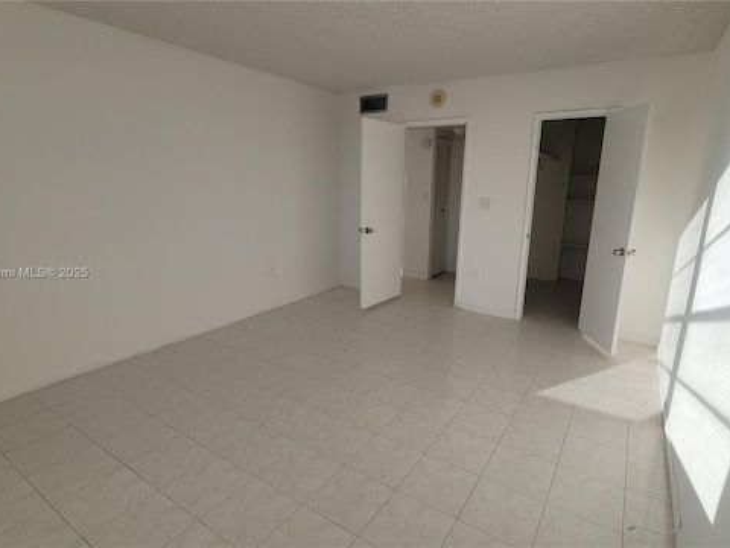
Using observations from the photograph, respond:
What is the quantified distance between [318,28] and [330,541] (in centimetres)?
306

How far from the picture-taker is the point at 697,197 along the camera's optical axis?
262cm

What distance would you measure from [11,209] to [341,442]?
2509 mm

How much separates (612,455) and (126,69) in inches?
160

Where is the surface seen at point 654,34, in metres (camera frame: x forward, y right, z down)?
(2.60, 2.03, -1.68)

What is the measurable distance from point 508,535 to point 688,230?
2592 millimetres

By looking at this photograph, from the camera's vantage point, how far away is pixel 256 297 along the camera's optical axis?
4.21 m

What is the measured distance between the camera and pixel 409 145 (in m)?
5.55

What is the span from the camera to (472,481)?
1827mm

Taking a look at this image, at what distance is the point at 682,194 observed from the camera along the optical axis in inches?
122

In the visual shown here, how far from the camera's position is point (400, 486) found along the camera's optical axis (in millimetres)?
1809

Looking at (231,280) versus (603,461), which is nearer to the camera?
(603,461)

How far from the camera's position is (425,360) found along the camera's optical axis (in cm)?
313

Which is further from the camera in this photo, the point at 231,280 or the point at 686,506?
the point at 231,280

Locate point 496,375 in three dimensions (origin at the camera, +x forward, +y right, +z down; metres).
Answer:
(2.87, 1.00, 0.77)

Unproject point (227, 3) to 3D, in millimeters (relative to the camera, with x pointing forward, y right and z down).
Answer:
(2425, -849, -1681)

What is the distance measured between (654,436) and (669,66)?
9.39 feet

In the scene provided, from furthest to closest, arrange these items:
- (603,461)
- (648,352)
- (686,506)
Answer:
1. (648,352)
2. (603,461)
3. (686,506)

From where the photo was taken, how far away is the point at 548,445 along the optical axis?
6.82 feet

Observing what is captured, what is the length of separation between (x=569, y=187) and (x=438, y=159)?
6.61 feet

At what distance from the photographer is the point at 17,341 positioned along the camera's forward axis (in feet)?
8.61

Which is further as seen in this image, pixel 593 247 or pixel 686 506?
pixel 593 247

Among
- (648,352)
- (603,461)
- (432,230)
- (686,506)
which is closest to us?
(686,506)
